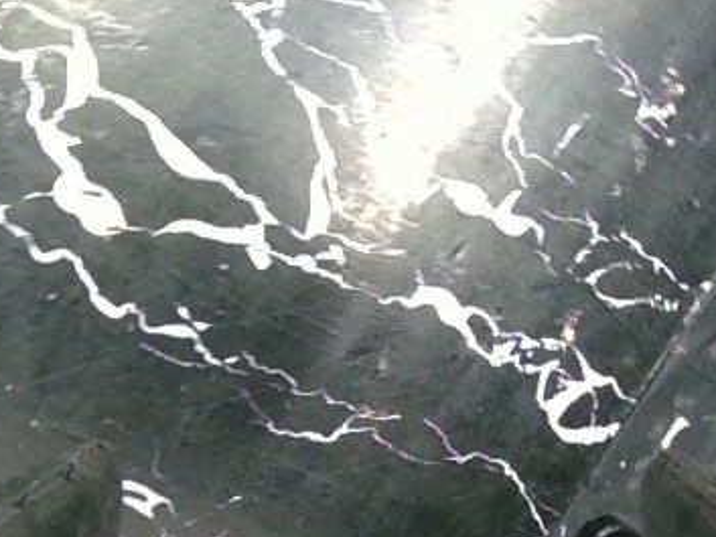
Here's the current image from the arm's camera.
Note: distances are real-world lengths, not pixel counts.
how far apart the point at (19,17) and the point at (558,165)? 159 mm
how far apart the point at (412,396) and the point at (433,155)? 76 mm
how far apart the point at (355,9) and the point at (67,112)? 85 mm
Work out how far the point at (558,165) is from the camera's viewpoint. 276 mm
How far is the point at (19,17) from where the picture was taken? 240 mm
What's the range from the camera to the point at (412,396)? 279 mm
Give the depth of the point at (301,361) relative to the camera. 270 mm
